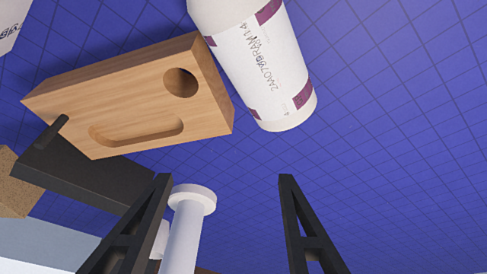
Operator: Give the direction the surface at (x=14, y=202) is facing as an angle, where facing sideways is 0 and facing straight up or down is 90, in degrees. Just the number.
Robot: 0
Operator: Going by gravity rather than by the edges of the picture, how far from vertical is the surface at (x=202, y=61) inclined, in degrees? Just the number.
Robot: 0
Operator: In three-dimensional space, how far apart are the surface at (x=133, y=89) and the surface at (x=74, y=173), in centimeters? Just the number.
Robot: 17
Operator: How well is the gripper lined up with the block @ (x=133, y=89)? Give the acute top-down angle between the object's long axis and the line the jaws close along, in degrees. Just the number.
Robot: 17
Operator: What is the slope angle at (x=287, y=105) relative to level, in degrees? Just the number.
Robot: 17
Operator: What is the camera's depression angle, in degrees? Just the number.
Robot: 44
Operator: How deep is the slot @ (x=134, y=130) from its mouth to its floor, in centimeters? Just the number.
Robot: 1
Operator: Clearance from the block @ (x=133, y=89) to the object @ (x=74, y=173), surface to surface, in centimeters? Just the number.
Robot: 2
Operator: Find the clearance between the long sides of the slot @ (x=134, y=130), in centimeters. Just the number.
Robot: 4
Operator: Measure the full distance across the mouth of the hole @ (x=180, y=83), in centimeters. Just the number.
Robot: 3
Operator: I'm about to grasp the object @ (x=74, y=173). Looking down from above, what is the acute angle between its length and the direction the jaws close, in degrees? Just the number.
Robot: 45
